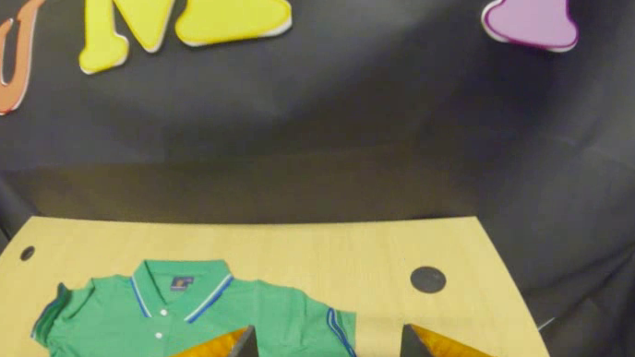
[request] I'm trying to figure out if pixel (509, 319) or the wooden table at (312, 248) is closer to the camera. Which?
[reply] Pixel (509, 319).
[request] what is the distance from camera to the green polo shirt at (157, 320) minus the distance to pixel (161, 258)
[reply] Roughly -124 mm.
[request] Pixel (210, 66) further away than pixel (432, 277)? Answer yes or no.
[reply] No.
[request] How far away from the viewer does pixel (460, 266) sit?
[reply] Roughly 413 mm.
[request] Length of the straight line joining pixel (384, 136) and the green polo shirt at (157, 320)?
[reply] Roughly 433 mm.
